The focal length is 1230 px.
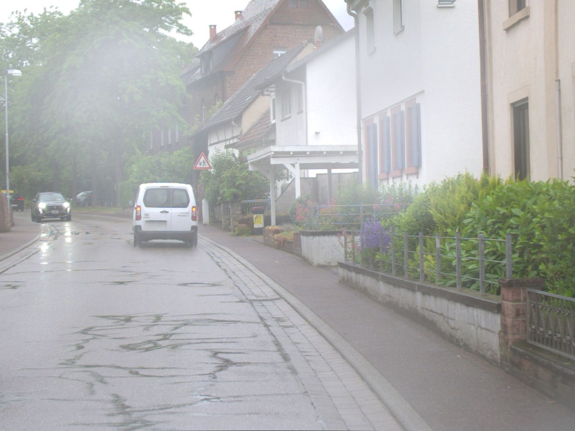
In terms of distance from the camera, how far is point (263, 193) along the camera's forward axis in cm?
4605

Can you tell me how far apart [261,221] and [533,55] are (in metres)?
23.9

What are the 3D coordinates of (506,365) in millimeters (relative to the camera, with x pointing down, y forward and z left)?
(1193, 9872, -1750)

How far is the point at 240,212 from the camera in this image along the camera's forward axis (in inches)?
1800

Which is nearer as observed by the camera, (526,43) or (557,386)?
(557,386)

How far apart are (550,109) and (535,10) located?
2.37m

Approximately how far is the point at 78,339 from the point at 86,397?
3.61 m

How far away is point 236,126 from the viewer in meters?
62.2

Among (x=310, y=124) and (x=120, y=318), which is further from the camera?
(x=310, y=124)

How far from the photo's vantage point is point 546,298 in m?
9.55

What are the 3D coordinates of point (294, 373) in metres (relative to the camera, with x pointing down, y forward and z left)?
(1.40, 10.96, -0.07)

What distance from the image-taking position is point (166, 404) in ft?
29.5

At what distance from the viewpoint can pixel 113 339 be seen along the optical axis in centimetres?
1301

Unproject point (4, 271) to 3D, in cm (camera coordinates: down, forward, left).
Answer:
(112, 2482, 573)

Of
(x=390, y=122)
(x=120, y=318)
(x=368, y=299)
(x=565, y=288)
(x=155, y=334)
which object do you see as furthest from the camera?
(x=390, y=122)

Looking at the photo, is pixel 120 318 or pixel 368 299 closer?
pixel 120 318

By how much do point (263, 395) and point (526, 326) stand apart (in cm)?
209

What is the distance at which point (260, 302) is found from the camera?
58.7ft

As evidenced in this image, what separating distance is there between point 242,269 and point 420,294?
1206 centimetres

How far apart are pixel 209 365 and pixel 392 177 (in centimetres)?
2091

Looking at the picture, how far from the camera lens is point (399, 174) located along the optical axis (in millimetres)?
30638

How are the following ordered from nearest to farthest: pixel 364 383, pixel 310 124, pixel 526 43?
pixel 364 383
pixel 526 43
pixel 310 124

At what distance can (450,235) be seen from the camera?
13851 mm
